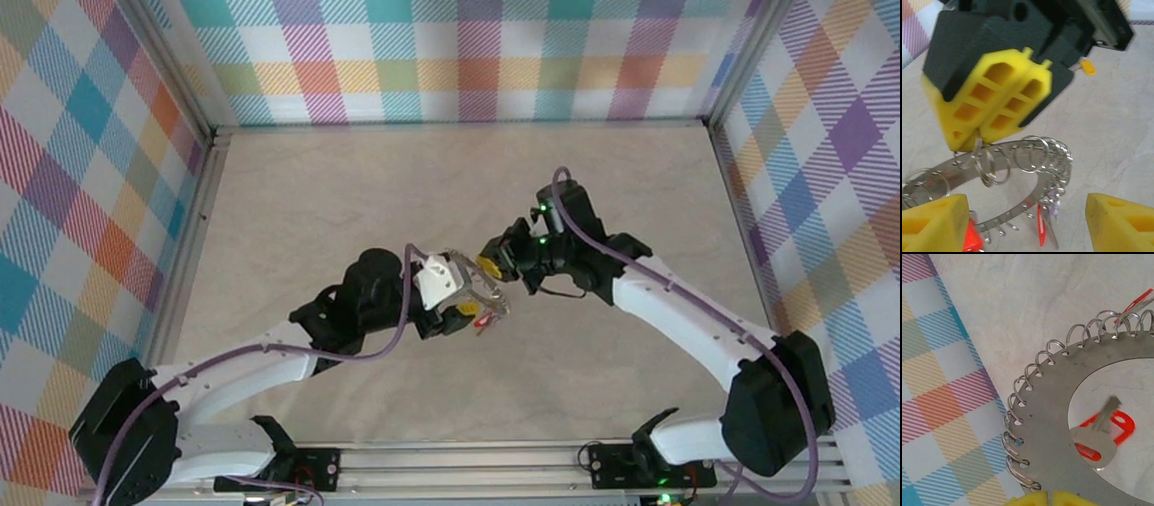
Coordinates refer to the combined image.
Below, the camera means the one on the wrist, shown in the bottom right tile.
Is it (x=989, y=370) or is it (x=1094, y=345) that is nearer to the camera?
(x=1094, y=345)

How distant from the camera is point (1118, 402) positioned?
1.076ft

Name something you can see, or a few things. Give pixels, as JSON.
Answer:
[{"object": "keyring", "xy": [1045, 405]}, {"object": "keys", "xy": [1100, 433]}]

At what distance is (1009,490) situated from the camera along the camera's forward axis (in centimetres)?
72.9

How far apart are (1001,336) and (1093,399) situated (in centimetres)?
23.1

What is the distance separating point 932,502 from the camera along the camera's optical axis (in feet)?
2.150

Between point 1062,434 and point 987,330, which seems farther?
point 987,330

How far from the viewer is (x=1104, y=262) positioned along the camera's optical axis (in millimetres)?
267

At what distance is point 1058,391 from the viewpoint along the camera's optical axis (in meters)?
0.140

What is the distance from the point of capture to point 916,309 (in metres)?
0.726

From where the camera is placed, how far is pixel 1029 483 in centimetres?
11.0

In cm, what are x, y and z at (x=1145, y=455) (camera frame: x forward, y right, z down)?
(32.3, 13.8, 8.8)

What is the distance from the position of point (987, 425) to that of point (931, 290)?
0.369 m

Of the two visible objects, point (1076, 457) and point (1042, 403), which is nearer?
point (1076, 457)

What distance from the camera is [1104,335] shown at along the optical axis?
159 millimetres

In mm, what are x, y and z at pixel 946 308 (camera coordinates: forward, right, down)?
(755, -207, -181)

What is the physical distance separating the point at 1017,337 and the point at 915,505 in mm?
455
